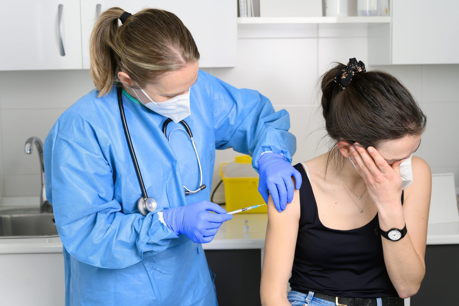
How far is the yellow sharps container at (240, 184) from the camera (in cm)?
181.3
